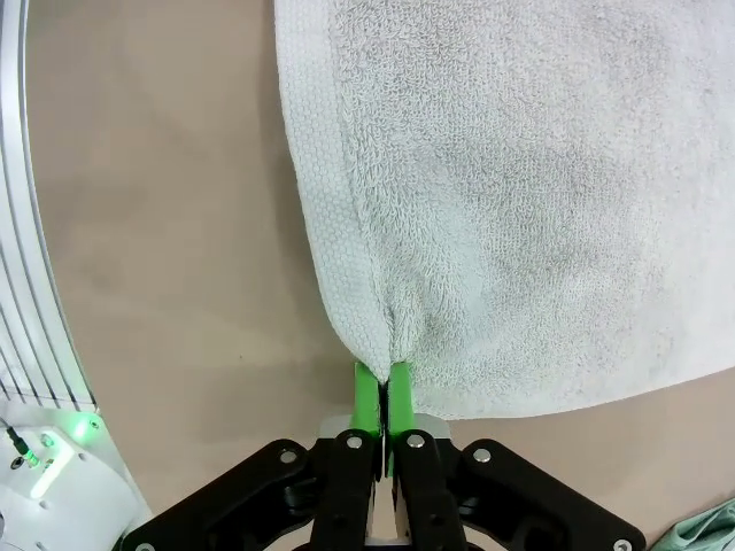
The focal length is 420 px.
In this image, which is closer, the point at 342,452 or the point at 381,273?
the point at 342,452

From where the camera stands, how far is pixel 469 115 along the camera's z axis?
0.395 feet

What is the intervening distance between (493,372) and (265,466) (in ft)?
0.32

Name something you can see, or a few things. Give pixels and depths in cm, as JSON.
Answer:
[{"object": "cream-white towel", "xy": [517, 195], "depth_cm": 13.1}, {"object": "brown table", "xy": [172, 231], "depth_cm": 13.7}]

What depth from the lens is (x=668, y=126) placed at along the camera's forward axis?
5.00 inches

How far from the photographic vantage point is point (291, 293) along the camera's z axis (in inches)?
5.86

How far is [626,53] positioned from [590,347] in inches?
4.76

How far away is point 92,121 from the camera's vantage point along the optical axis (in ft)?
0.39

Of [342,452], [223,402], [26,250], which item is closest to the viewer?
[342,452]

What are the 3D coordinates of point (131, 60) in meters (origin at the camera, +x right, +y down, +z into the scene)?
(-0.081, -0.076, 0.111)

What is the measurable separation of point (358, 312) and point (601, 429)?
0.15 m

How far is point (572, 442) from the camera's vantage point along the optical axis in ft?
0.62

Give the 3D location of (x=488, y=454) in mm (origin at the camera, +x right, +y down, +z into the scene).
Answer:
(30, 43, 96)

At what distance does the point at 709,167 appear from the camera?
0.431ft

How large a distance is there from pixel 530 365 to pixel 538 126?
9.1 centimetres

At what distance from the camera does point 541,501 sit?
0.08 m

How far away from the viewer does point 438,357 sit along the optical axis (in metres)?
0.15
